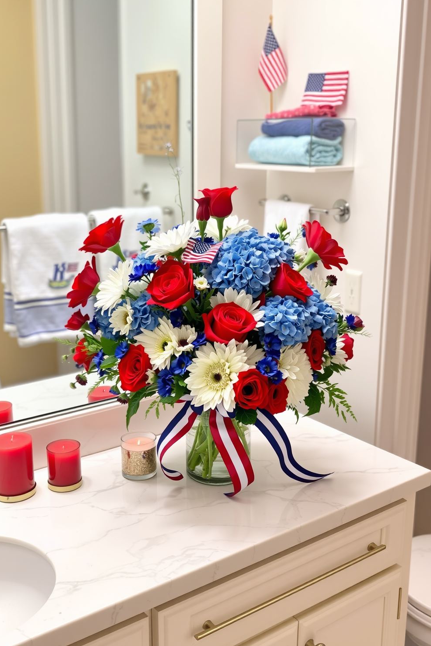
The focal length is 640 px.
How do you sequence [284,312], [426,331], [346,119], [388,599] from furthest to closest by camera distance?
[426,331]
[346,119]
[388,599]
[284,312]

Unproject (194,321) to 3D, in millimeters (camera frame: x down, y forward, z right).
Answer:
(-3, 1080, -36)

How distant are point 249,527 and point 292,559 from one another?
0.09m

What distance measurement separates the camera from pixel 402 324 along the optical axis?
158cm

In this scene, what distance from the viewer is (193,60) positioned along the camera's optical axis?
5.10 feet

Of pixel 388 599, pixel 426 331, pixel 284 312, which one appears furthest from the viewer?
pixel 426 331

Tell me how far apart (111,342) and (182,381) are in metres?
0.16

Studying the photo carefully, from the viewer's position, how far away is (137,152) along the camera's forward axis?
61.2 inches

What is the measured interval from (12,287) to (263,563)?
2.54 ft

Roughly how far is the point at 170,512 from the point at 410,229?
2.90 feet

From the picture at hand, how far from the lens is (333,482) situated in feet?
3.99

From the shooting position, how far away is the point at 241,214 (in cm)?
178

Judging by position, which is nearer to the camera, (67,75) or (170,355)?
(170,355)

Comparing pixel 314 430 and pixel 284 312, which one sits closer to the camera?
pixel 284 312

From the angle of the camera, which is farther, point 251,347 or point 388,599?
point 388,599

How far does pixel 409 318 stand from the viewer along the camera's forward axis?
5.19 ft

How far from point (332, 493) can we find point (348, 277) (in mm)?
641

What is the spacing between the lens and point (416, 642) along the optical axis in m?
1.57

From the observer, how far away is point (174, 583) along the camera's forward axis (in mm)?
937

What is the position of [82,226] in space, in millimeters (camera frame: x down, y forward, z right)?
(-222, 1464, -307)

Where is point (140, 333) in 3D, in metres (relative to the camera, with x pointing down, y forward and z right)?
(0.02, 1.07, -0.13)

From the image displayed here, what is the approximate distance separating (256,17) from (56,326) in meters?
0.95

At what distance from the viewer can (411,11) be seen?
1399 millimetres
